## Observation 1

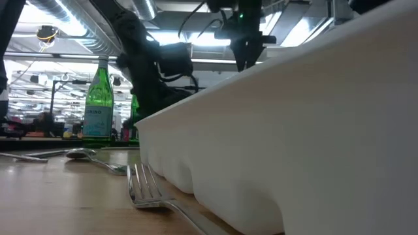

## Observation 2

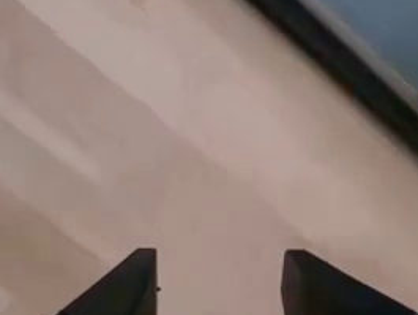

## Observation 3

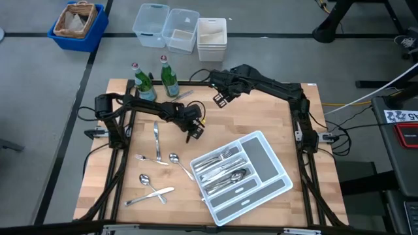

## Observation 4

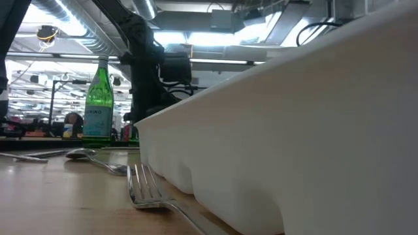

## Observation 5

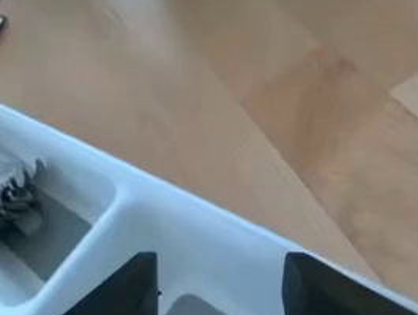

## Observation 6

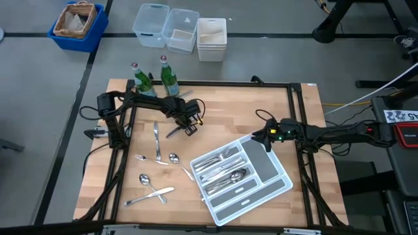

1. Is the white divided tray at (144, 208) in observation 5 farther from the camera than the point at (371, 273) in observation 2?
no
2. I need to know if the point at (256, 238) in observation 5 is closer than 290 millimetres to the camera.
yes
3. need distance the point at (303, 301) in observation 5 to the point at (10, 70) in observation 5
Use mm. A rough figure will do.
346 millimetres
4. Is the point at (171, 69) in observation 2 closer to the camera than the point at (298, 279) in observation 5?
no
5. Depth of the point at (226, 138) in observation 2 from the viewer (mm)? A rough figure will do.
350 millimetres
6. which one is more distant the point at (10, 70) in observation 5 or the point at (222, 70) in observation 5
the point at (10, 70) in observation 5
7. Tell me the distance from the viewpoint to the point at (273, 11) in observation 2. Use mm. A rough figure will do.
356 millimetres
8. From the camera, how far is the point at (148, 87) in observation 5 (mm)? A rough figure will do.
287 millimetres
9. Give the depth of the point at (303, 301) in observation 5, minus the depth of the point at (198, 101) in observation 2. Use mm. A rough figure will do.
-253 millimetres
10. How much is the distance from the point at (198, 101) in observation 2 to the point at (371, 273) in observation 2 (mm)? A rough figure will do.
178 millimetres
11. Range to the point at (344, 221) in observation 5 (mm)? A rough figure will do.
185 millimetres
